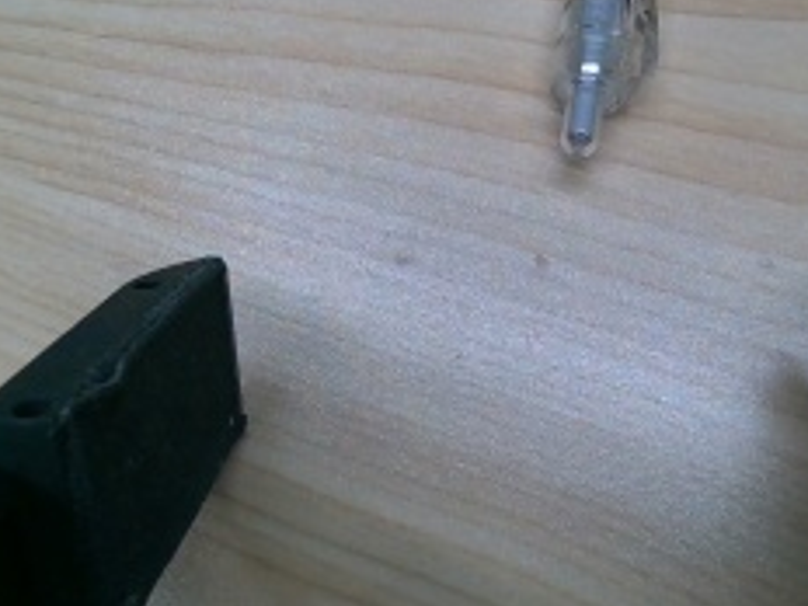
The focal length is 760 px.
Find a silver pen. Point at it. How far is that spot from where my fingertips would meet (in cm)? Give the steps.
Where the fingertips would meet: pixel (535, 322), depth: about 11.2 cm
Silver pen: pixel (607, 29), depth: about 12.0 cm
Forward = object depth - fingertip depth = 12.0 - 11.2 = 0.8 cm
Right of the fingertips: about 1.2 cm
Down from the fingertips: about -4.6 cm
Straight-line distance = sqrt(forward^2 + right^2 + down^2) = sqrt(0.8^2 + 1.2^2 + (-4.6)^2) = 4.8 cm
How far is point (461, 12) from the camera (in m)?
0.134
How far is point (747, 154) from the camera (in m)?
0.120
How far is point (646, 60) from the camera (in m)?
0.124
